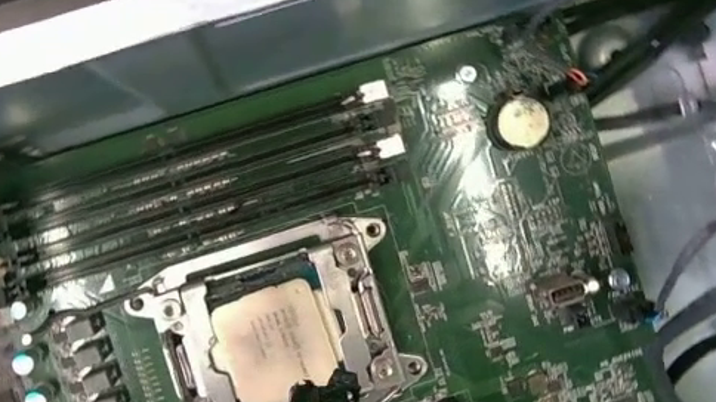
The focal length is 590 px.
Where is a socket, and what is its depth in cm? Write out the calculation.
Position in the image: (272, 328)
Opposite edges: (170, 367), (384, 307)
Size in the image = sqrt((384 - 170)**2 + (367 - 307)**2) = 222 px
True size ~ 8.4 cm
Depth = focal length * true size / size in the image = 590 * 8.4 / 222 = 22.3 cm
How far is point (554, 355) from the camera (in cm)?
23.1
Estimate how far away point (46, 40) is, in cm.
7.3
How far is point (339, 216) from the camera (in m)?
0.226
